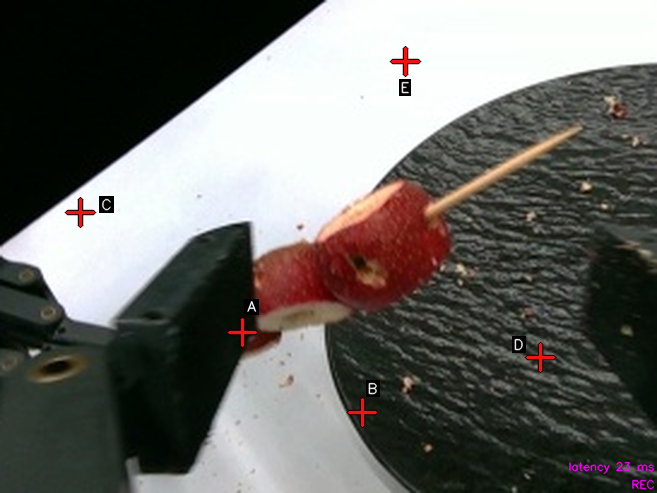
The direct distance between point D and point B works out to 2.5 in.
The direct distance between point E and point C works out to 11.5 in.
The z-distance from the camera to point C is 17.8 in.
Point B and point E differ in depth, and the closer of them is point B.
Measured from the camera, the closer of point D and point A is point A.
